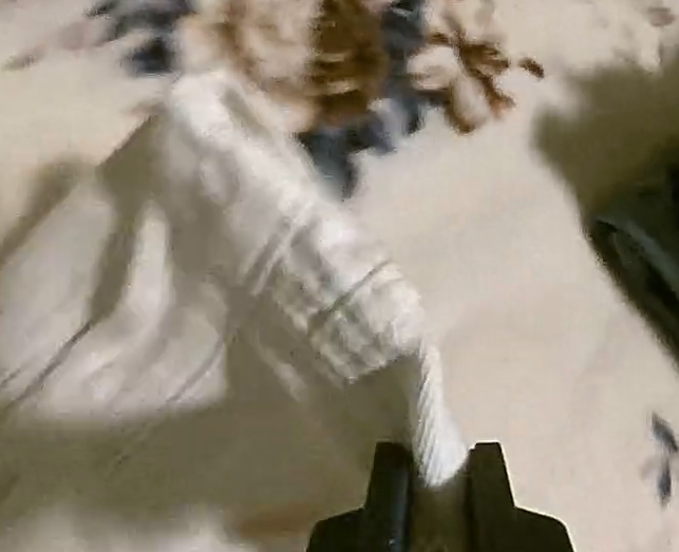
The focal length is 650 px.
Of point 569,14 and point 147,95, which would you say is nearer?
point 147,95

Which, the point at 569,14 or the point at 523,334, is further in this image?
the point at 569,14

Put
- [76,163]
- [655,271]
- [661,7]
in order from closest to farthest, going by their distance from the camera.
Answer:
[76,163] → [655,271] → [661,7]

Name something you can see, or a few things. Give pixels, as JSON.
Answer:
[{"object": "white pants", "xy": [258, 230]}]

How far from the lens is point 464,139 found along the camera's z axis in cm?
30.5

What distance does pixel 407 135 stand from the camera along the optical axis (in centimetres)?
29.6

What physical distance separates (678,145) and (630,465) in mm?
190

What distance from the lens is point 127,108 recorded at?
0.264 metres

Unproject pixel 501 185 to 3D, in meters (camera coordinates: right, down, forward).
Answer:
(0.077, -0.044, 0.304)

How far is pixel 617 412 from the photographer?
289 millimetres

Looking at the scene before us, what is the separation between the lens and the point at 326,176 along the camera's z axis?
278 mm

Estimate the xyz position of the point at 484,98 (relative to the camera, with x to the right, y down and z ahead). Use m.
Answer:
(0.071, -0.090, 0.314)

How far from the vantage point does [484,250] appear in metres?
0.291

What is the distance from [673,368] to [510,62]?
184mm

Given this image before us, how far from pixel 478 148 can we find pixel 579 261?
7.5 cm

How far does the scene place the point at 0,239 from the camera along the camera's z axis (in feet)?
0.775

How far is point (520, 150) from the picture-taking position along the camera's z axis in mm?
312

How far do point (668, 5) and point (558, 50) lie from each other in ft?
0.421
